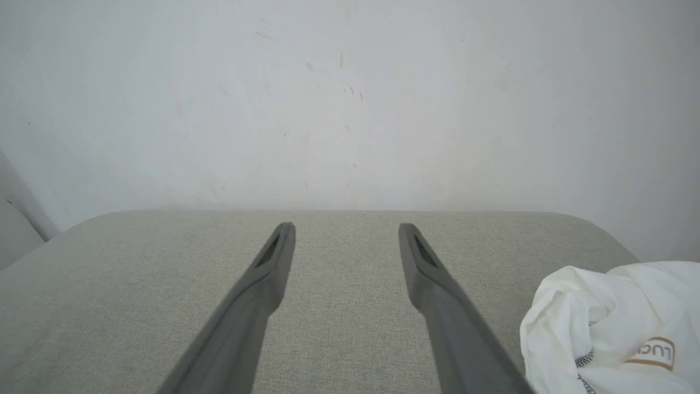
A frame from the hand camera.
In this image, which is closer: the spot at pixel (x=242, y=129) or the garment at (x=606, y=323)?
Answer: Comparing the spot at pixel (x=242, y=129) and the garment at (x=606, y=323), the smaller distance from the camera belongs to the garment at (x=606, y=323).
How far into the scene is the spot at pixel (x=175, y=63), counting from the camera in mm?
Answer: In this image, the depth of the spot at pixel (x=175, y=63) is roughly 567mm.
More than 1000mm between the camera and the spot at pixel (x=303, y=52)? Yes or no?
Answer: No
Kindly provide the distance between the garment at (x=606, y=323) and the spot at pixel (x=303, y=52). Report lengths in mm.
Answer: The vector from the garment at (x=606, y=323) to the spot at pixel (x=303, y=52) has a length of 574mm.
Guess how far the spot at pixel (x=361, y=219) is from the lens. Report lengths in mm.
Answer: Measured from the camera, the spot at pixel (x=361, y=219) is 478mm away.
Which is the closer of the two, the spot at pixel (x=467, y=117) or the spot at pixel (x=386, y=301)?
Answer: Comparing how far the spot at pixel (x=467, y=117) and the spot at pixel (x=386, y=301) are from the camera, the nearer is the spot at pixel (x=386, y=301).
